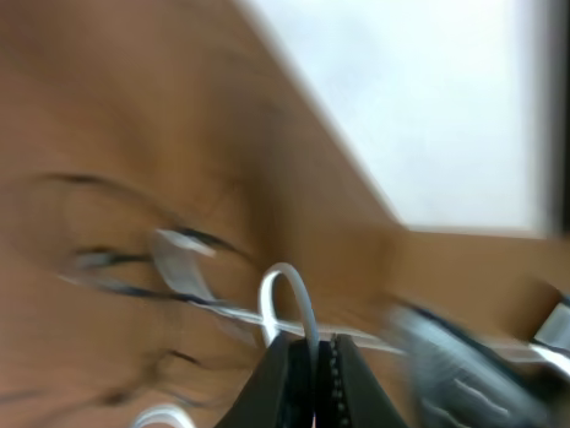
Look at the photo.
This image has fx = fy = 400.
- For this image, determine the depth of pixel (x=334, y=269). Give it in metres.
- 0.822 metres
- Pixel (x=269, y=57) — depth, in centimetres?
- 61.5 centimetres
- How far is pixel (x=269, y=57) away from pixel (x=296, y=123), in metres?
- 0.117 metres
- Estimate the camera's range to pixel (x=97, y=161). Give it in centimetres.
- 41.2 centimetres
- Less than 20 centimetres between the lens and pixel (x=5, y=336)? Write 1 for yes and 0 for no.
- 0
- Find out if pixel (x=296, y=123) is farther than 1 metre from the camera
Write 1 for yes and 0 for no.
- 0
